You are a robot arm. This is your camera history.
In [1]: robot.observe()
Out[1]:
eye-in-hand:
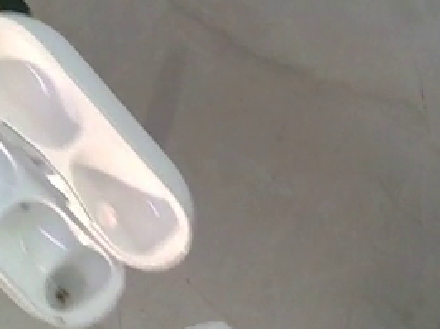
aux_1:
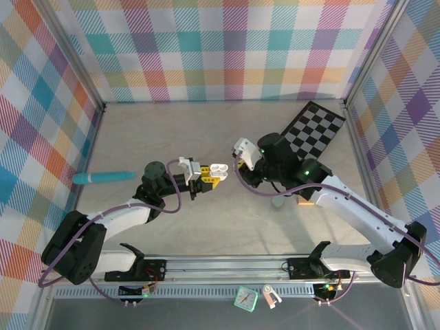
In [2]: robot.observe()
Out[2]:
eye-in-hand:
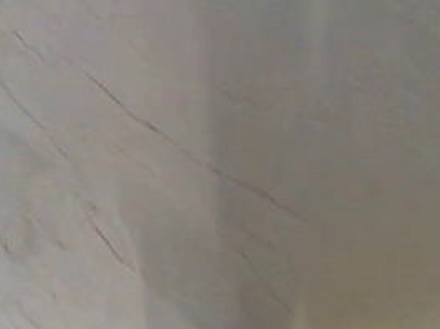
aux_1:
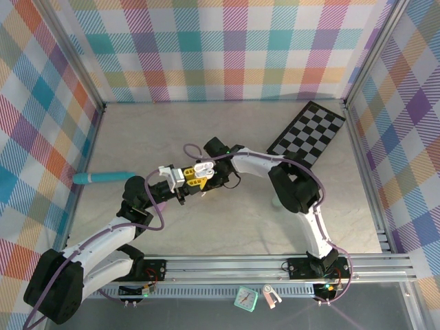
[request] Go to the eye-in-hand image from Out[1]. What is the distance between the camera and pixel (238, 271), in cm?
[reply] Around 35.7 centimeters.
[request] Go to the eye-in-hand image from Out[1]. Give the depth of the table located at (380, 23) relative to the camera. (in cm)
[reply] The table located at (380, 23) sits about 43.9 centimeters away.
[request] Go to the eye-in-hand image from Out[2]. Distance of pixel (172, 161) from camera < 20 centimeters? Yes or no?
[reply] yes
